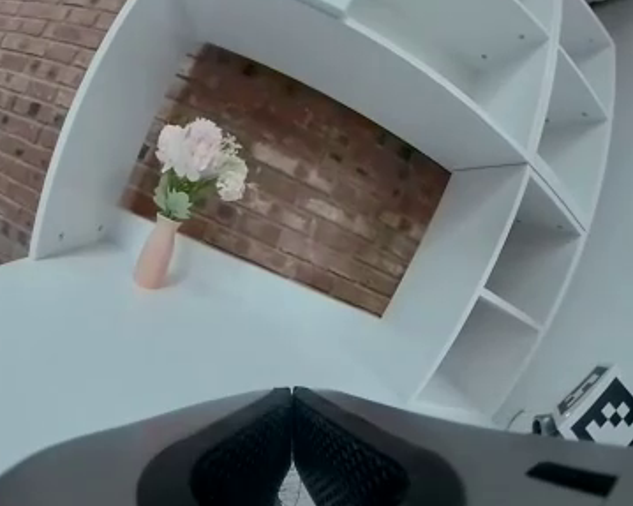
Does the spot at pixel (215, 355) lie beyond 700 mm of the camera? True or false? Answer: False.
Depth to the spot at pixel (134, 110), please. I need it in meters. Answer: About 0.396 m.
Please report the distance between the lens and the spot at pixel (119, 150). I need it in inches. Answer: About 16.0 in.
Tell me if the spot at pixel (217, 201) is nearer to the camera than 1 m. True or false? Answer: True.
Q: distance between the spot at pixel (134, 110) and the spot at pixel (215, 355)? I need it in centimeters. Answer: About 45.9 cm.
